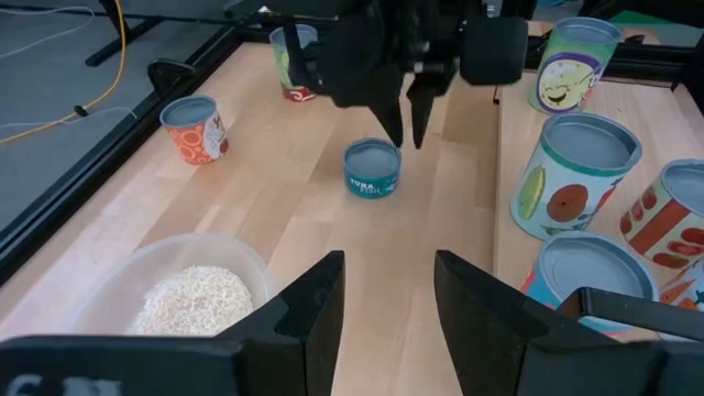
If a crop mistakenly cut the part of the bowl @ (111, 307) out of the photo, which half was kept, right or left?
right

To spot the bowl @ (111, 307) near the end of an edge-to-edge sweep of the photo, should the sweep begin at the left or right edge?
right

